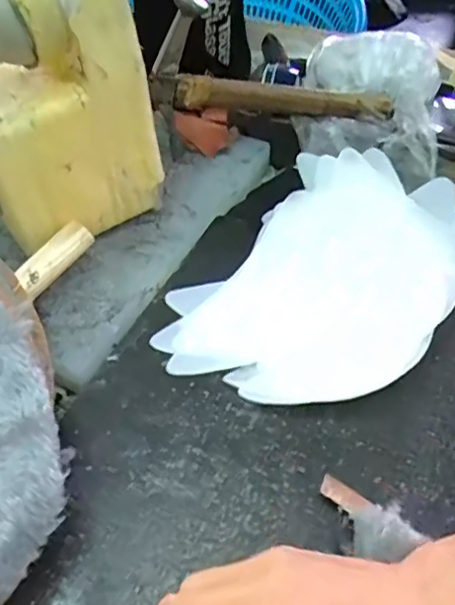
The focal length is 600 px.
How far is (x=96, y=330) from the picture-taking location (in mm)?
412

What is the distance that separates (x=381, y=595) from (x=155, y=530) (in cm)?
13.2

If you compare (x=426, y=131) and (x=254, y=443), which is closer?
(x=254, y=443)

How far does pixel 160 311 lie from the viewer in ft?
1.396

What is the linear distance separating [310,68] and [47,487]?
1.524ft

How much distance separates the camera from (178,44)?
47.3 cm

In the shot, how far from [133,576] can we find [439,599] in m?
0.150

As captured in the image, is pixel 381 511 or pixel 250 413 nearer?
pixel 381 511

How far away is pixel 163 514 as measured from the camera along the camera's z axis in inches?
12.83

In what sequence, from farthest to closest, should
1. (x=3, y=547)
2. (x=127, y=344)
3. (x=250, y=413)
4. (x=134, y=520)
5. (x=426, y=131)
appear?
(x=426, y=131)
(x=127, y=344)
(x=250, y=413)
(x=134, y=520)
(x=3, y=547)

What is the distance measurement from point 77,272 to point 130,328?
69 millimetres

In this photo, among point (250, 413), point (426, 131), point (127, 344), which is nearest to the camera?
point (250, 413)

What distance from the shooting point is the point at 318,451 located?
0.350 metres

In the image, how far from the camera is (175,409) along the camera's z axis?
372mm

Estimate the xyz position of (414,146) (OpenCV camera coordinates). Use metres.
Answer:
(0.158, -0.132, 0.501)

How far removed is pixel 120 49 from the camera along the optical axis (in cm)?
38.2

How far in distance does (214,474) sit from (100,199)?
0.731 ft

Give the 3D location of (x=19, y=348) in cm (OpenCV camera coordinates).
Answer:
(-11.7, 2.6, 33.5)

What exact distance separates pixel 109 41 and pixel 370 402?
28.0 cm

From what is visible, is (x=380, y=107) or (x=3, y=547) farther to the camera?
(x=380, y=107)

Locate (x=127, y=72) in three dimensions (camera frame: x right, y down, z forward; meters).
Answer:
(-0.066, -0.153, 0.391)

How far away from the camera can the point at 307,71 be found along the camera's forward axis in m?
0.579

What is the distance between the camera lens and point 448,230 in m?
0.451
